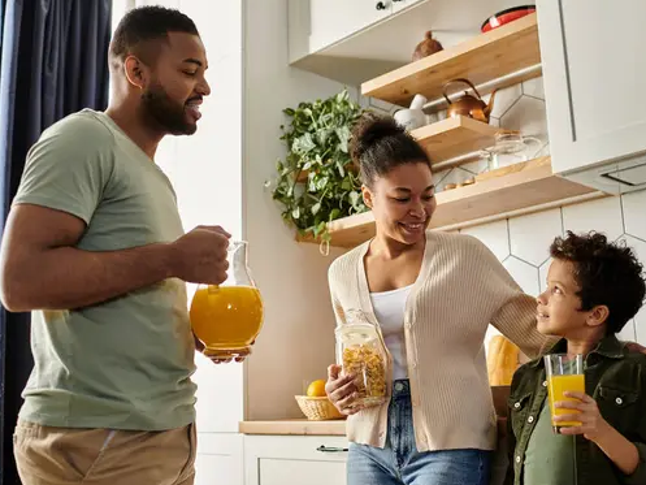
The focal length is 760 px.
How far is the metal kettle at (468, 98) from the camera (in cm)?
235.5
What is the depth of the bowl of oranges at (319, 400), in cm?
218.4
